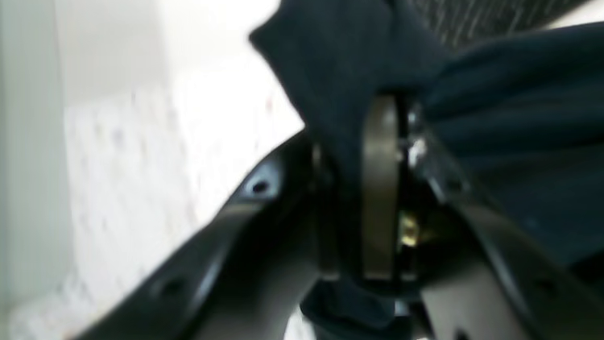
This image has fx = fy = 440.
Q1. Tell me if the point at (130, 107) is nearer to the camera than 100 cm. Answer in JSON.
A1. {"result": true}

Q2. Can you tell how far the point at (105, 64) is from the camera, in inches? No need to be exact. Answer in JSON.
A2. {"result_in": 20}

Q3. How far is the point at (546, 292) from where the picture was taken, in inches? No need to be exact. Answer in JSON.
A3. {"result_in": 2}

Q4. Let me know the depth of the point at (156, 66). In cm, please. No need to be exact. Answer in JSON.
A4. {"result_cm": 49}

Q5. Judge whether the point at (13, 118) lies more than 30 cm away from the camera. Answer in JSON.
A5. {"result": true}

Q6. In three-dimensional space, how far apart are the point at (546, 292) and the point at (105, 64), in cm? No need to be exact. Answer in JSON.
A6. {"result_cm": 53}

